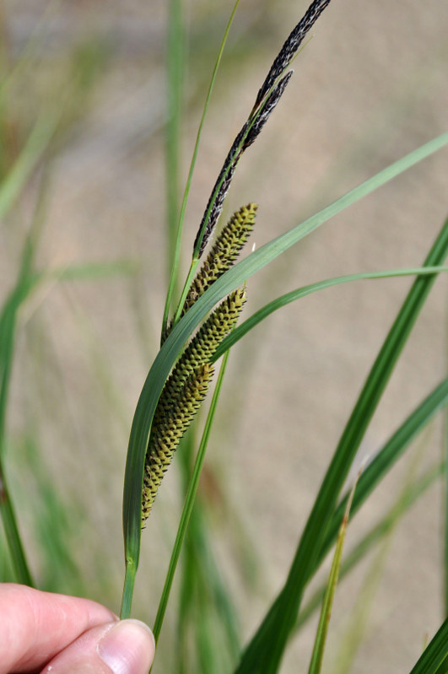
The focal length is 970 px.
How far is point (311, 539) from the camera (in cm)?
22.5
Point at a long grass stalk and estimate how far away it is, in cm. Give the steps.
Pixel: (188, 501)
Endpoints: (155, 640), (226, 354)
Span in pixels = sqrt((226 - 155)^2 + (640 - 354)^2) = 295 px
Physical span: about 6.1 cm
Distance = focal length * physical span / span in pixels = 970 * 6.1 / 295 = 20.1 cm
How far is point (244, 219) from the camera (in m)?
0.18
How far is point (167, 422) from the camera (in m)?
0.18
